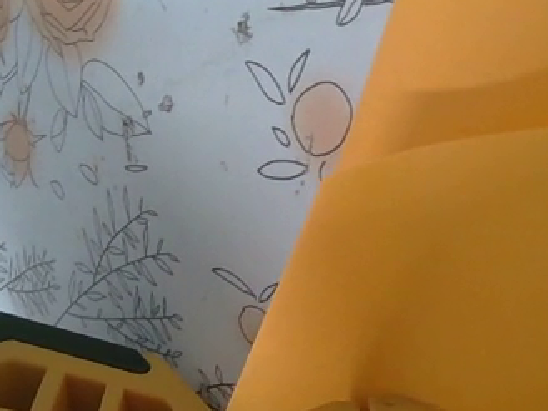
From the viewpoint of this photo, pixel (49, 371) is 4.9 inches away.
From the viewpoint of this photo, pixel (403, 405) is 3.4 inches away.
From the viewpoint of this photo, pixel (323, 135) is 4.0 inches away.
From the viewpoint of this photo, pixel (302, 37) is 4.0 inches away.
From the viewpoint of this photo, pixel (5, 388) is 4.9 inches away.
From the viewpoint of this photo, pixel (455, 345) is 3.1 inches away.
